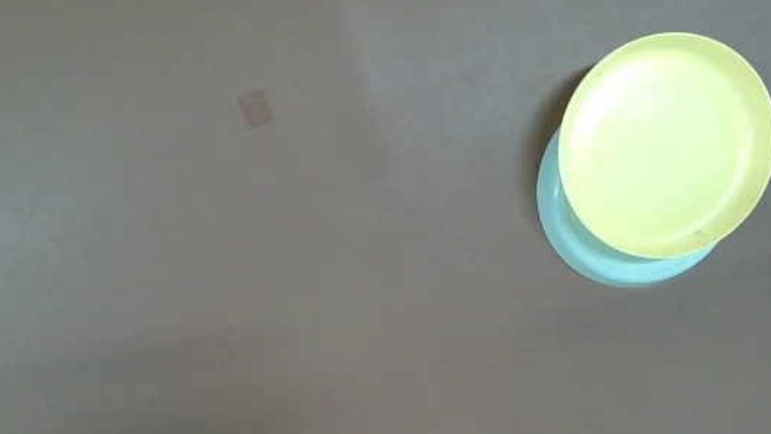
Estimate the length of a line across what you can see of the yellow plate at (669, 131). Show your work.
Actual size ≈ 17.3 cm
Opposite edges: (667, 34), (667, 257)
Apparent size = 257 - 34 = 223 px
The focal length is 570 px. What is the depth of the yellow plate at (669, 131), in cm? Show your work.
Distance from the camera = focal length · actual size / apparent size = 570 · 17.3 / 223 = 44.2 cm
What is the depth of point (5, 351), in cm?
52.9
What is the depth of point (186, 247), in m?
0.515
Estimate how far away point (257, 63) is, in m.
0.492
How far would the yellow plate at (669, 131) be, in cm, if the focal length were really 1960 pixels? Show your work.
Distance from the camera = focal length · actual size / apparent size = 1960 · 17.3 / 223 = 152.1 cm
